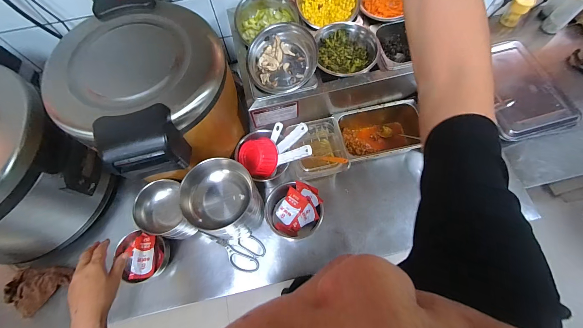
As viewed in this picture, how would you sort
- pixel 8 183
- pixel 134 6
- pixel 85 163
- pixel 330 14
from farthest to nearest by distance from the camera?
pixel 330 14 → pixel 85 163 → pixel 134 6 → pixel 8 183

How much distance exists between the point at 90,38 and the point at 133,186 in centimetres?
43.2

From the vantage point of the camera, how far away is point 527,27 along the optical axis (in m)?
1.079

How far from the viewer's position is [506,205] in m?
0.236

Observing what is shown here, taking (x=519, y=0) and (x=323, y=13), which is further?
(x=519, y=0)

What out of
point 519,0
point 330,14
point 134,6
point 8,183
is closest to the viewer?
point 8,183

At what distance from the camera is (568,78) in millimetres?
998

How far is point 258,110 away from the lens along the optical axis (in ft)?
2.221

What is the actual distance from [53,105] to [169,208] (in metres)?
0.336

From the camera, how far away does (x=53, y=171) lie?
59.7 centimetres

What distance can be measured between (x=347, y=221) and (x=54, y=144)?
75.7 centimetres

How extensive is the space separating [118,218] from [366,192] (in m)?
0.768

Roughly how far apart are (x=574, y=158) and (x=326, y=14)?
0.921 meters

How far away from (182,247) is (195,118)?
16.96 inches

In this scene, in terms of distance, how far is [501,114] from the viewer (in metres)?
0.867

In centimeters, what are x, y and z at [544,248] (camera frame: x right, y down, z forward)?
(161.1, 53.9, 165.6)

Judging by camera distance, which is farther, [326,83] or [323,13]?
[323,13]

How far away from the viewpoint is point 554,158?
2.739 feet

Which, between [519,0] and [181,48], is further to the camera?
[519,0]

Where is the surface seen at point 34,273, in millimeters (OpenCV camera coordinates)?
(-709, 302, 716)

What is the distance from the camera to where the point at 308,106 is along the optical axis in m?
0.773

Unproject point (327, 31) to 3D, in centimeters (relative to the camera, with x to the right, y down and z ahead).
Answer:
(9.7, -35.8, 70.3)

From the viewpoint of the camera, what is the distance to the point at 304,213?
72.9 cm
